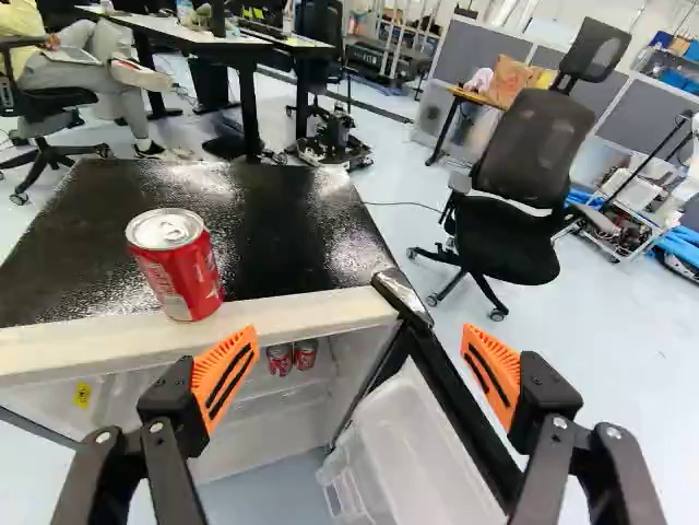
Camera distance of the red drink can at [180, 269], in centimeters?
21.8 centimeters
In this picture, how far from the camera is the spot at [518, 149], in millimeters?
1171 millimeters
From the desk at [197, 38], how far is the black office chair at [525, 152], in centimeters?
170.7 centimeters
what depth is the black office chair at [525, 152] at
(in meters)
1.171 meters
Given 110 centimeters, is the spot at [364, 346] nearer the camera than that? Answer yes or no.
yes
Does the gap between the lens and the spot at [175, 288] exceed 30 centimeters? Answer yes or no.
no
